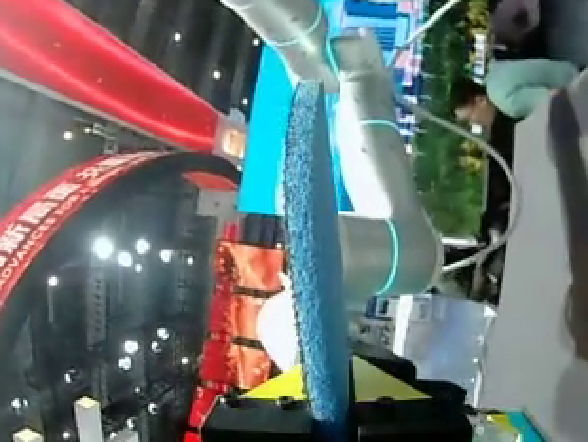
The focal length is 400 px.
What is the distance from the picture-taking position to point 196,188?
732.3 centimetres

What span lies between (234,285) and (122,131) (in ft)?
10.704

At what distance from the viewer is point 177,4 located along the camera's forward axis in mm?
5883

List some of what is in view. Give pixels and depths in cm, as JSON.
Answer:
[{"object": "insole", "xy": [310, 253], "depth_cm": 8.1}]

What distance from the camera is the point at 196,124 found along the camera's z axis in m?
6.403

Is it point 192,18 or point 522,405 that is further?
point 192,18

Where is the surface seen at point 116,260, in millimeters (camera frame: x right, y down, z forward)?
(-2720, 607, 5704)

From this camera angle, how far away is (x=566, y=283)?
524 millimetres

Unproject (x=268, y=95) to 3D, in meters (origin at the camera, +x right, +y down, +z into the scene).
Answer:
(-0.168, -0.757, 2.365)

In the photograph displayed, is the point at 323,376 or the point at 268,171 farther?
the point at 268,171

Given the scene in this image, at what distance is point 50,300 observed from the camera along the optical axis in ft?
15.059

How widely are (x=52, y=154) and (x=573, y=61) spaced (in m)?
5.664

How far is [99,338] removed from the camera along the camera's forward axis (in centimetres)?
547.4

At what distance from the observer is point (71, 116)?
484.6 cm

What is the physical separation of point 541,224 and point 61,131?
562.1cm

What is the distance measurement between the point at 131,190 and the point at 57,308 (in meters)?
2.077

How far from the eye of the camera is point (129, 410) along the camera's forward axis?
237.72 inches

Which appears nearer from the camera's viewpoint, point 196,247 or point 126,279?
point 126,279
